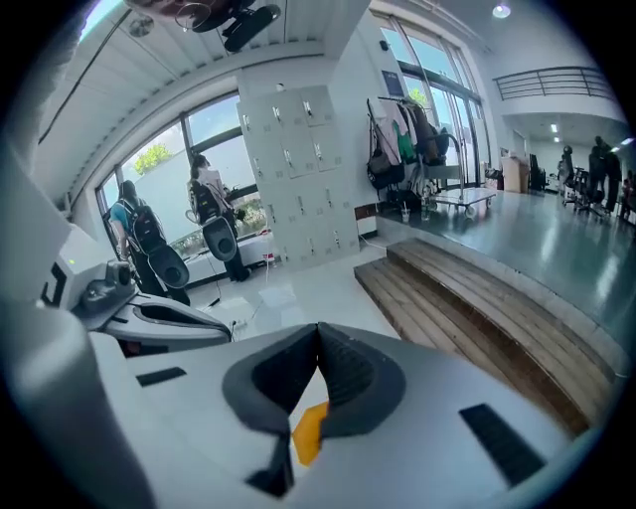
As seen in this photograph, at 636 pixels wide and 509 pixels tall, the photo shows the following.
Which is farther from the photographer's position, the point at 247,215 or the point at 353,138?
the point at 247,215

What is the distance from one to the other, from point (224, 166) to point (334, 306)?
2275 mm

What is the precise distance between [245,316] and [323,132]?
183.2 centimetres

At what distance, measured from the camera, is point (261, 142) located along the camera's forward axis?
1.153 meters

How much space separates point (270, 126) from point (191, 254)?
2339 millimetres

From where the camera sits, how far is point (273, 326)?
3.353 ft

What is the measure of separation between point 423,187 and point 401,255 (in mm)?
1215

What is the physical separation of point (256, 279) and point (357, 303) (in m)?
1.245

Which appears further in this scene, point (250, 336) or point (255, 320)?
point (255, 320)

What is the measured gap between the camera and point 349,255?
1739mm

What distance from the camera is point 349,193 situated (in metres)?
1.477

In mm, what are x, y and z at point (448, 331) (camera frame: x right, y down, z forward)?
(646, 387, 548)

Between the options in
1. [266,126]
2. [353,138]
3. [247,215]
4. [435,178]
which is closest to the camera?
[266,126]

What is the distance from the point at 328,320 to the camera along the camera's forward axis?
0.976 meters

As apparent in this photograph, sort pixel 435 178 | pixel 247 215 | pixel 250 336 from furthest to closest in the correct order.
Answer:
pixel 247 215 > pixel 435 178 > pixel 250 336

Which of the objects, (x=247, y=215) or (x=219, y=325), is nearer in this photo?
(x=219, y=325)

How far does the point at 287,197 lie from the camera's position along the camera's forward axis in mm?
1384

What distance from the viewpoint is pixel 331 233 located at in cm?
159.8

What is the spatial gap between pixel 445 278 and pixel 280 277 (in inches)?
59.37

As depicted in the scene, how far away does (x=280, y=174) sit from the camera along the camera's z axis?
4.249 ft

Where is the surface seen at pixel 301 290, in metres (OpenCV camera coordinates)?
(-0.148, 0.347, 1.352)

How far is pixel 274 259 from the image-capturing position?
1906 mm

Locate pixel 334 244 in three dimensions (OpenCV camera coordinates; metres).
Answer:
(0.185, -0.101, 1.650)
